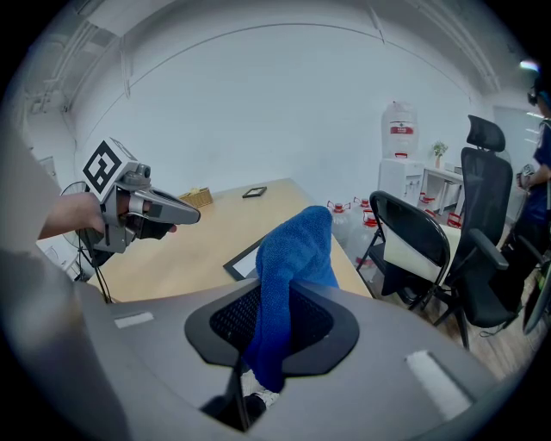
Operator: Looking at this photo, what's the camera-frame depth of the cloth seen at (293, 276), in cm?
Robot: 10.3 cm
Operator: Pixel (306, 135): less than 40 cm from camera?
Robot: no
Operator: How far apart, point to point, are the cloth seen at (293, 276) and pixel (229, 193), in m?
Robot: 0.929 m
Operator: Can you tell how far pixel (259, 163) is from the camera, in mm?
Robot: 985 mm
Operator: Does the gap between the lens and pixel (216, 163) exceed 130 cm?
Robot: no
